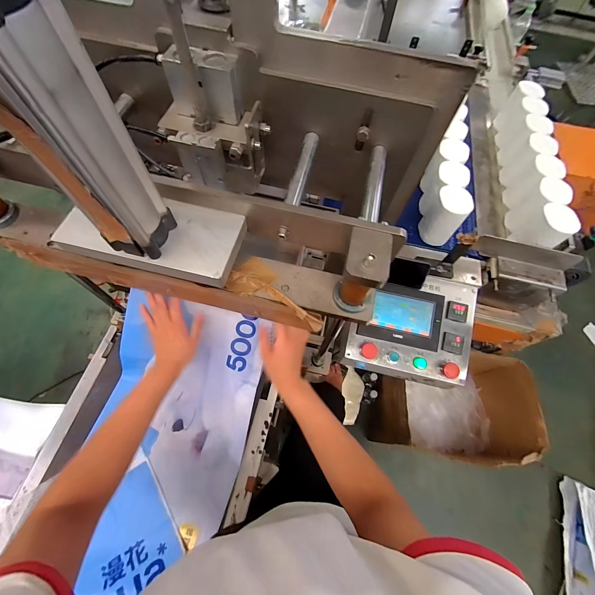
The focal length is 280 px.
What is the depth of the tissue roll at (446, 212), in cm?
74.3
